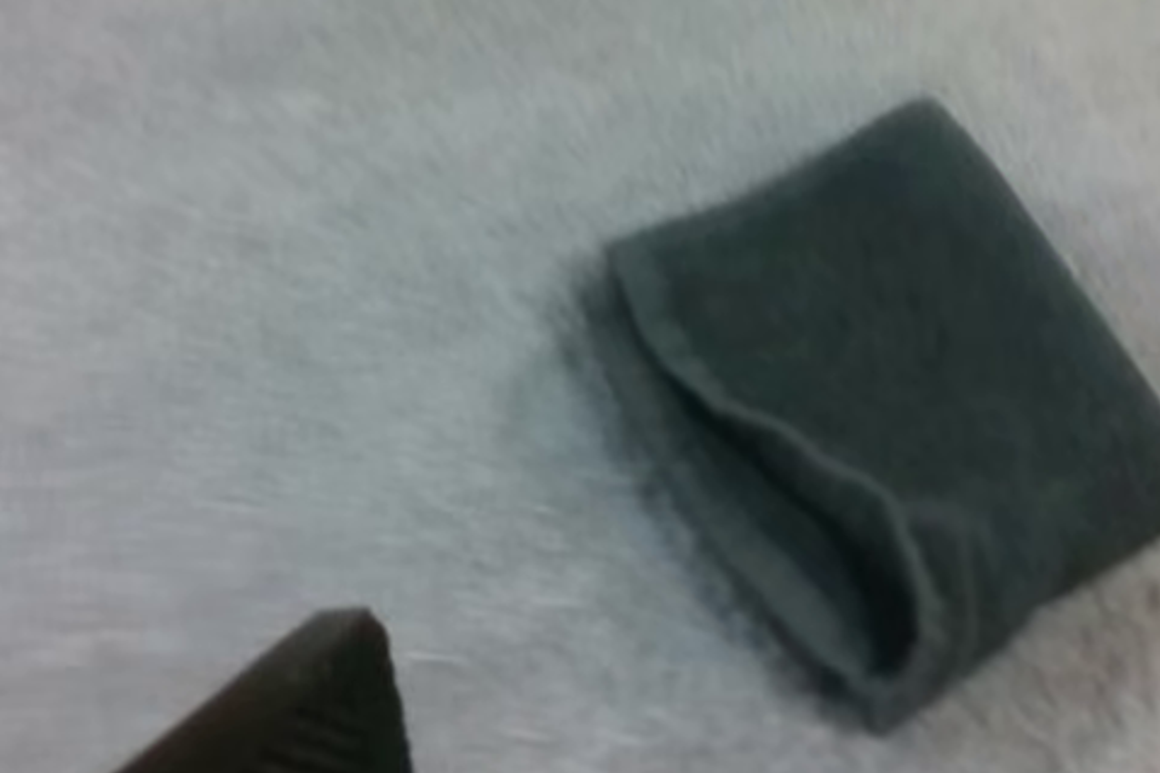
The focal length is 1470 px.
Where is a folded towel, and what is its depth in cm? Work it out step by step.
Location: (897, 393)
Edge pixels: (742, 196), (1031, 615)
Apparent span = √((1031 - 742)² + (615 - 196)²) = 509 px
Physical span ≈ 13.0 cm
Distance = focal length × physical span / apparent span = 1470 × 13.0 / 509 = 37.5 cm
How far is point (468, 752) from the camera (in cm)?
30.9
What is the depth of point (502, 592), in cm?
32.6
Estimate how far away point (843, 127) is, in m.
0.405
